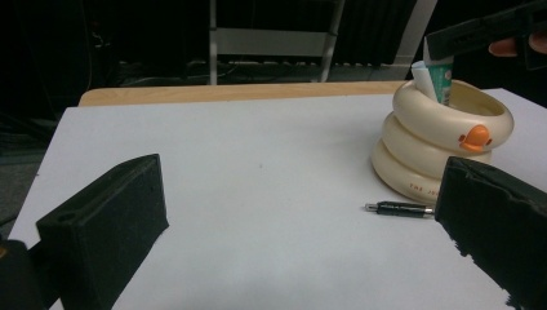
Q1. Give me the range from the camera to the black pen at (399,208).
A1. 260 mm

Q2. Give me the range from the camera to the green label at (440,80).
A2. 251 mm

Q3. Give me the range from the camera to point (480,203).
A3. 72 mm

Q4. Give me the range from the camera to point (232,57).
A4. 2019 mm

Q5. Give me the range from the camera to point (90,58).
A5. 1158 mm

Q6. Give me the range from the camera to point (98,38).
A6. 1524 mm

